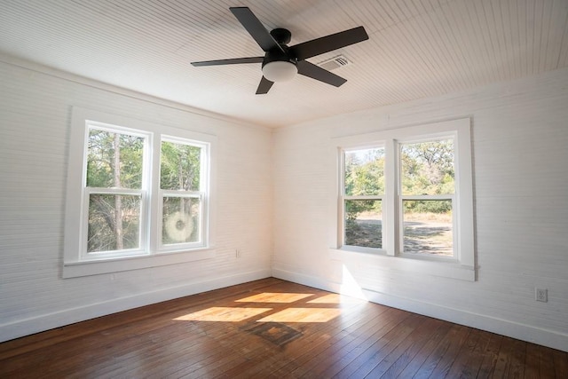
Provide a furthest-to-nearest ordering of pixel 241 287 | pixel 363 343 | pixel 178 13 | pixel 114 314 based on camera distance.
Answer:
pixel 241 287, pixel 114 314, pixel 363 343, pixel 178 13

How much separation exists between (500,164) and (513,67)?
99cm

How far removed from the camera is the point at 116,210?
3.63m

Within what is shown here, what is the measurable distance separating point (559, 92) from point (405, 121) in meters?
1.51

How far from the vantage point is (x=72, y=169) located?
3.21 metres

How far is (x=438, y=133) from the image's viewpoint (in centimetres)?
361

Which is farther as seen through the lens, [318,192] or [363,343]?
[318,192]

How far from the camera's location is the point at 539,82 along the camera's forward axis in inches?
118

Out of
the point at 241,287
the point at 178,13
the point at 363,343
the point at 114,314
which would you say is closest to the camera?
the point at 178,13

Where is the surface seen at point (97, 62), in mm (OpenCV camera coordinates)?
(-1905, -1294, 2928)

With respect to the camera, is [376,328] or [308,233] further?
[308,233]

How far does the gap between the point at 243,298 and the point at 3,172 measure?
10.00 feet

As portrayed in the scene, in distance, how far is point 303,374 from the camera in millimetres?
2285

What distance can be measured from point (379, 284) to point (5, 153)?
14.9 ft

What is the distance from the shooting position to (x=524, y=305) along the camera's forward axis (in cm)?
296

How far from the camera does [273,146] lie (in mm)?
5500

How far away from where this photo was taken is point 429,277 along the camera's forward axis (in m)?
3.55

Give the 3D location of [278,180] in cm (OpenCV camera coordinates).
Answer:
(-11, -17, 538)

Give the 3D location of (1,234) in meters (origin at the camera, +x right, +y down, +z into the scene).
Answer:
(-2.76, 0.44, 2.80)

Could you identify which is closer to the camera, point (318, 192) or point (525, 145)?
point (525, 145)

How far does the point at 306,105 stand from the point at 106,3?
8.52ft

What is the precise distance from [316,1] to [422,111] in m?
2.40

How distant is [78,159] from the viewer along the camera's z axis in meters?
3.26
